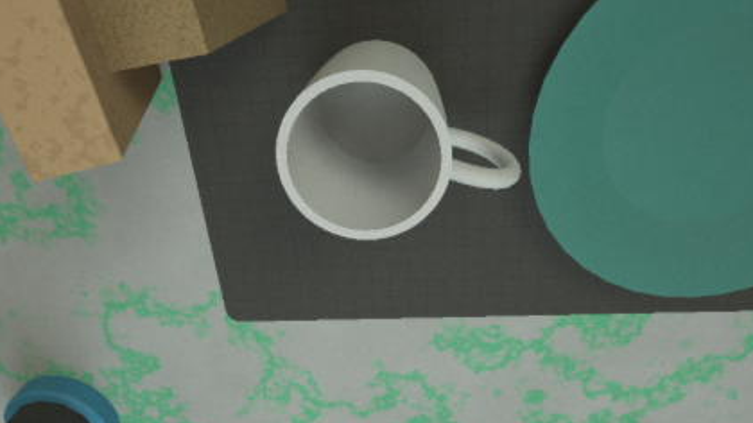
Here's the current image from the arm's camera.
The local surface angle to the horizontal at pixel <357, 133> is 0 deg.
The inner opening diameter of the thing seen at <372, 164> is 7 cm.
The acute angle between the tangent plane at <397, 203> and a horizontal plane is 90 deg.
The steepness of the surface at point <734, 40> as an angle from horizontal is 0 deg.
